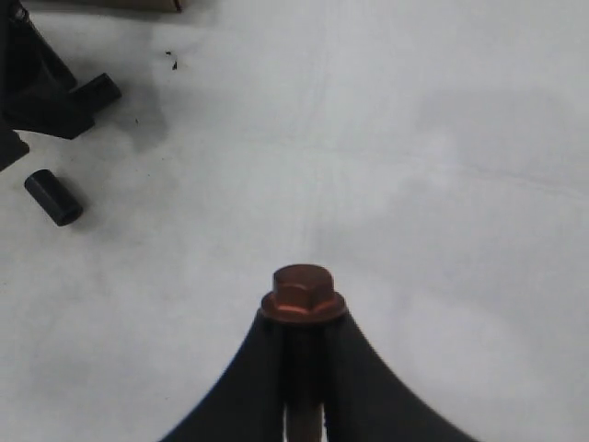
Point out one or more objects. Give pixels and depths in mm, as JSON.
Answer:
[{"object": "copper bolt", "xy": [304, 293], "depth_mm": 96}]

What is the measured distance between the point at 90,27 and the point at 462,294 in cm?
29.2

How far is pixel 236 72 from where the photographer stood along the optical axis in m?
0.295

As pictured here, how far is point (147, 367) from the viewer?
10.43 inches

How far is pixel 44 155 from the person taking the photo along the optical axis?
0.925 feet

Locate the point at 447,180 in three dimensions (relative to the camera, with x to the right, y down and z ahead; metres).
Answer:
(0.094, -0.013, 0.290)

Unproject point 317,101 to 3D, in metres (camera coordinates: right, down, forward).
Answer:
(0.010, -0.065, 0.294)

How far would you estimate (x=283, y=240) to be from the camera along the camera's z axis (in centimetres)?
28.0

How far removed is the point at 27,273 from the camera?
0.889 ft

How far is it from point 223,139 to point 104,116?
76 mm

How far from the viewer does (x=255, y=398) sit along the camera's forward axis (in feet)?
0.252

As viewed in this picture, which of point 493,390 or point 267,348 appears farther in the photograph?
point 493,390

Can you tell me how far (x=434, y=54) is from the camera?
30.3cm

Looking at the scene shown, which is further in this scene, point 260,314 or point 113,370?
point 113,370

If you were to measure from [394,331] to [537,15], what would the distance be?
0.770ft

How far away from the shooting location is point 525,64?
0.998 ft

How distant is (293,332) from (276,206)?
18.9cm
